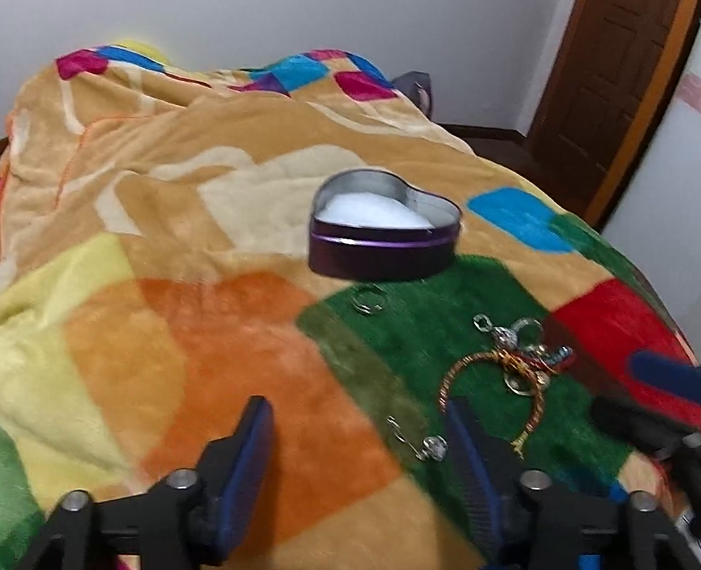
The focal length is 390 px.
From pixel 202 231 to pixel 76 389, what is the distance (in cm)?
15.3

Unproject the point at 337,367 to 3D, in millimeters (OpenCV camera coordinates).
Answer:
(-6, 38, 175)

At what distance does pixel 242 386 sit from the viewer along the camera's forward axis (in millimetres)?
140

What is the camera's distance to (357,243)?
0.716 feet

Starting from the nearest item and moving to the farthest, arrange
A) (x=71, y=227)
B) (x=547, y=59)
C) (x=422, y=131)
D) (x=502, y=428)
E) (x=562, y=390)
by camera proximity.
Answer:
(x=502, y=428)
(x=562, y=390)
(x=71, y=227)
(x=422, y=131)
(x=547, y=59)

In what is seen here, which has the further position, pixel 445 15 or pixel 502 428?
pixel 445 15

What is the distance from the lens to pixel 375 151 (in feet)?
1.211

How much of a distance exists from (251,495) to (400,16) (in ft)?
5.764

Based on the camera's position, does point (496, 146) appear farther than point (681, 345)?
Yes

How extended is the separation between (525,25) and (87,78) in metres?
2.006

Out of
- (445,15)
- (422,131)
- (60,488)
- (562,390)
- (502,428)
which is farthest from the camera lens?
(445,15)

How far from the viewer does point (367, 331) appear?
204 mm

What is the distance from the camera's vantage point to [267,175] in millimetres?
317

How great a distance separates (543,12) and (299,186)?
6.926 feet

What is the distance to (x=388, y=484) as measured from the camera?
0.440 feet

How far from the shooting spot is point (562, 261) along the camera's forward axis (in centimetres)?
27.0

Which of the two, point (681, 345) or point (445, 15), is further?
point (445, 15)

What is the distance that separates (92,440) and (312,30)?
158.1cm

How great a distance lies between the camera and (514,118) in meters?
2.021

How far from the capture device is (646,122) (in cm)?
81.9

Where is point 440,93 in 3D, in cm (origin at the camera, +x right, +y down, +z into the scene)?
(44.4, -96.6, 172.4)

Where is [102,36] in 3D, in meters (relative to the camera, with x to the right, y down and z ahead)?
(-0.882, -0.898, 0.940)
